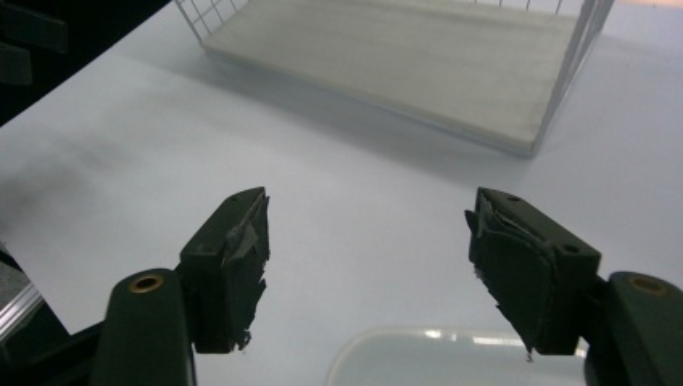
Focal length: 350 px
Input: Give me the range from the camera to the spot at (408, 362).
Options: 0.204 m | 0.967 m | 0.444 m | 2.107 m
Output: 0.204 m
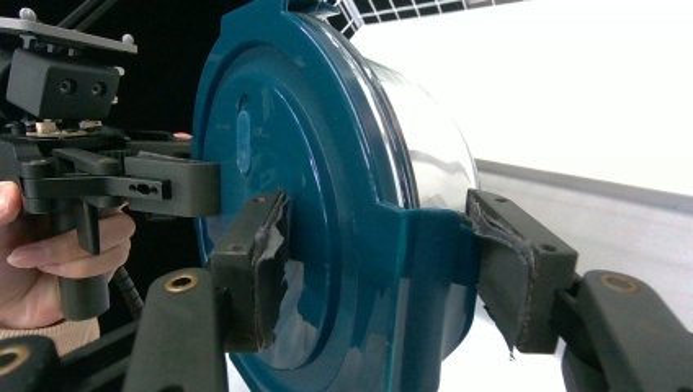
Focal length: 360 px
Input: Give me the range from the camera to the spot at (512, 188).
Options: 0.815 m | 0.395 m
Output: 0.395 m
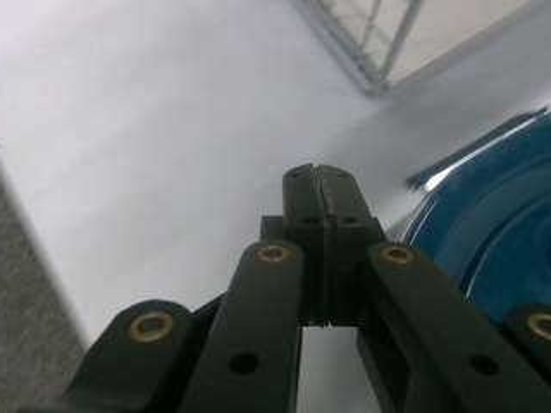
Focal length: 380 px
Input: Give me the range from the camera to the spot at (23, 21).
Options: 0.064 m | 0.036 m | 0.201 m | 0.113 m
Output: 0.201 m
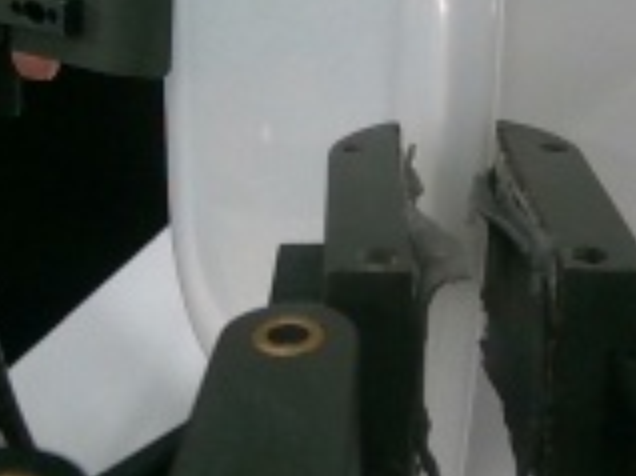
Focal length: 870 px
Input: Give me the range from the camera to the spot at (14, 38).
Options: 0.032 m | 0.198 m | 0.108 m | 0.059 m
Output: 0.198 m
